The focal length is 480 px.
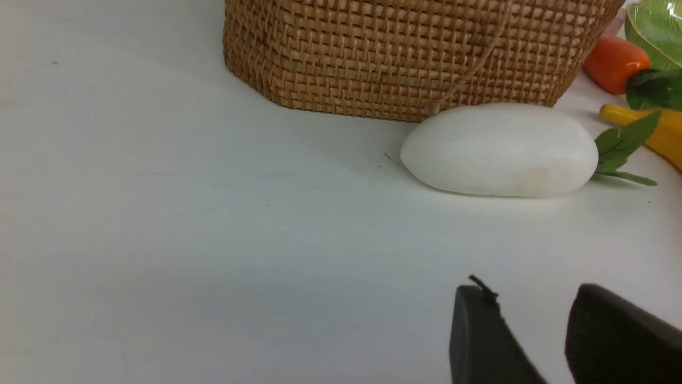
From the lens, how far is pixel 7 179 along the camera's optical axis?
229mm

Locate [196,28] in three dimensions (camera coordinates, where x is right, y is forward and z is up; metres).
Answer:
(-0.113, 0.368, 0.129)

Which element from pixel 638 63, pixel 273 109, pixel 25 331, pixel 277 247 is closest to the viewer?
pixel 25 331

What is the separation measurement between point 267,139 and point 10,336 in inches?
6.56

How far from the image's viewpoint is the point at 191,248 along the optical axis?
22.9 centimetres

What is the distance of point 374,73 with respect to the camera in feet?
1.00

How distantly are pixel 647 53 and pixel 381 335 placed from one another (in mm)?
439

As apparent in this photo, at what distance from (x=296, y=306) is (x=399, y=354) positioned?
0.170ft

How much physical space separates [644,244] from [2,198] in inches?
14.77

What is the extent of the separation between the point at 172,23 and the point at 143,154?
147 mm

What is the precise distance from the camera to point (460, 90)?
1.047 feet

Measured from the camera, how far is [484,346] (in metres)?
0.09

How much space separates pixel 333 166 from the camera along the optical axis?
0.975ft

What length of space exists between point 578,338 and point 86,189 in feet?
0.73

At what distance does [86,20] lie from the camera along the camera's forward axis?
0.34 metres

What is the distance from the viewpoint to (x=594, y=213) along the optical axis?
33.6 centimetres

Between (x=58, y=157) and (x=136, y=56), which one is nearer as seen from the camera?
(x=58, y=157)

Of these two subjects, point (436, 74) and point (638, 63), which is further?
point (638, 63)

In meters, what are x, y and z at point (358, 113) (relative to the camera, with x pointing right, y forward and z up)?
(0.009, 0.331, 0.058)

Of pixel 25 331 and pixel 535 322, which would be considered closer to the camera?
pixel 25 331

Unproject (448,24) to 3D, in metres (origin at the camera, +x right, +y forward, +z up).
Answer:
(0.061, 0.285, 0.102)

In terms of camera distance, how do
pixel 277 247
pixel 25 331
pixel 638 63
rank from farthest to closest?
pixel 638 63 → pixel 277 247 → pixel 25 331

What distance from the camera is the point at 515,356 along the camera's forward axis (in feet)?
0.28
